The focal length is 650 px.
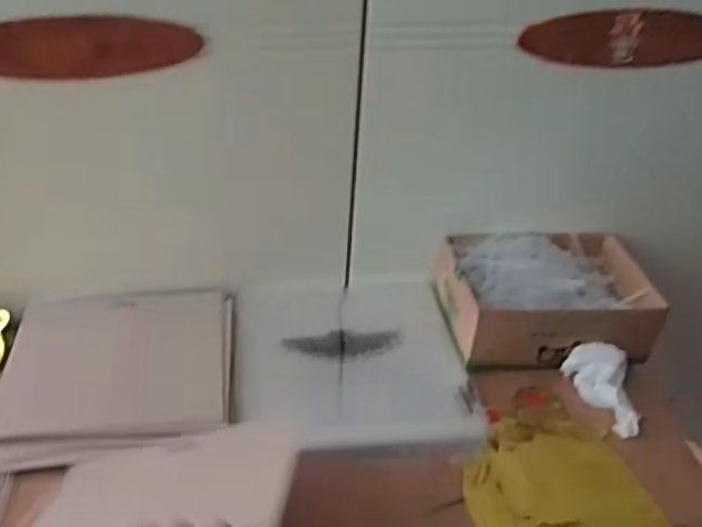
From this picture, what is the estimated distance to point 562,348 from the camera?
621 millimetres

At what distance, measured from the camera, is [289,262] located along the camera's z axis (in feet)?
2.450

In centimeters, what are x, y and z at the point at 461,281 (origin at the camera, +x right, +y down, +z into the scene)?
(10.5, 1.7, 63.1)

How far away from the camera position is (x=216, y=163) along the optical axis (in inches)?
27.79

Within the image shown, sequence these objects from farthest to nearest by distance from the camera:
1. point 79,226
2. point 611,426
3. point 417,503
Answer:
point 79,226 > point 611,426 > point 417,503

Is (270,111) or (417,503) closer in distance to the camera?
(417,503)

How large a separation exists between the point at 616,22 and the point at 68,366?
57.8 centimetres

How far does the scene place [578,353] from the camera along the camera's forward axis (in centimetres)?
62.2

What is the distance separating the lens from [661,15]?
0.569 m

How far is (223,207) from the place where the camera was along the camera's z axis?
71.9cm

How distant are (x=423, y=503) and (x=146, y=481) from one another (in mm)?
212

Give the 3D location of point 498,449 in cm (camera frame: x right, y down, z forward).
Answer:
(12.3, 15.5, 55.2)

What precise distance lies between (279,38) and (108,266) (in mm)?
311

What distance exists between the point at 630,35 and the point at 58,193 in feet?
1.799

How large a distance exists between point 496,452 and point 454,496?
5.9 cm

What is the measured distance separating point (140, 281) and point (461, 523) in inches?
16.07

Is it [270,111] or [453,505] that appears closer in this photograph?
[453,505]

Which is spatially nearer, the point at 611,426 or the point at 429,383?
the point at 611,426

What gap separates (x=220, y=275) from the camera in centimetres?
72.6

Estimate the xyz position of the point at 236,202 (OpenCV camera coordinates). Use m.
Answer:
(-0.129, -0.068, 0.723)

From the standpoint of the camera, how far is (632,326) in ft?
2.053

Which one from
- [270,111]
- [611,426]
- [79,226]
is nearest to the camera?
[611,426]

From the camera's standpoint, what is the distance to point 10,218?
614 millimetres
